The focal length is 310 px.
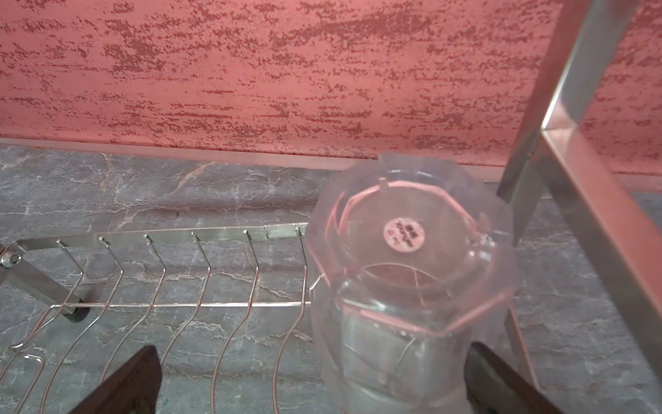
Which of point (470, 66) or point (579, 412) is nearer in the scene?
point (579, 412)

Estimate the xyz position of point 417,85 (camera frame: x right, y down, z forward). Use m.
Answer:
(0.073, -0.098, 0.270)

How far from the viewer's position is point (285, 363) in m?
0.223

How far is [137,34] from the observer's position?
0.277 metres

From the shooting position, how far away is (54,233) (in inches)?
12.29

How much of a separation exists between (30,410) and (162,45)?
0.964ft

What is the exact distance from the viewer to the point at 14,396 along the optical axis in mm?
225

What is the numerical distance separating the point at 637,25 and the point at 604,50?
16.2cm

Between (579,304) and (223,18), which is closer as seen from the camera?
(579,304)

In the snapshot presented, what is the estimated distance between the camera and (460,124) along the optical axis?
29.4 cm

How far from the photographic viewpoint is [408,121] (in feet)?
0.987

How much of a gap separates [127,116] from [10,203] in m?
0.164

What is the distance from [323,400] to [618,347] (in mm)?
185

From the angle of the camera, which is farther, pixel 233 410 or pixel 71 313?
pixel 71 313

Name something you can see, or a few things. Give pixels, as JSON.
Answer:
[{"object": "clear tumbler", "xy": [412, 281]}]

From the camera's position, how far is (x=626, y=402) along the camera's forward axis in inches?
7.77

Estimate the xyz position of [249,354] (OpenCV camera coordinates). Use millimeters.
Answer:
(-59, 98, 228)

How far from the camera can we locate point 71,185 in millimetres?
351
